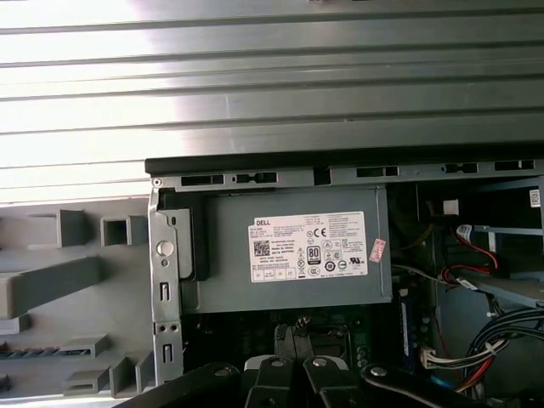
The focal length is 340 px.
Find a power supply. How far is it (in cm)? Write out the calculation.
Position in the image: (289, 256)
Edge pixels: (152, 246), (387, 233)
Apparent size = sqrt((387 - 152)**2 + (246 - 233)**2) = 235 px
Actual size ~ 15.2 cm
Distance from the camera = focal length * actual size / apparent size = 340 * 15.2 / 235 = 22.0 cm
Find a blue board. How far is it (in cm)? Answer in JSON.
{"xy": [408, 326], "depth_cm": 33.7}
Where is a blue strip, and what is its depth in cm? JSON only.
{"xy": [34, 350], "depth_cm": 35.9}
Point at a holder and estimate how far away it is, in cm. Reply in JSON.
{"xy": [51, 285], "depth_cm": 28.3}
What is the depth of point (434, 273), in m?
0.362
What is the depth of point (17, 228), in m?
0.369
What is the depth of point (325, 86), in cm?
38.5
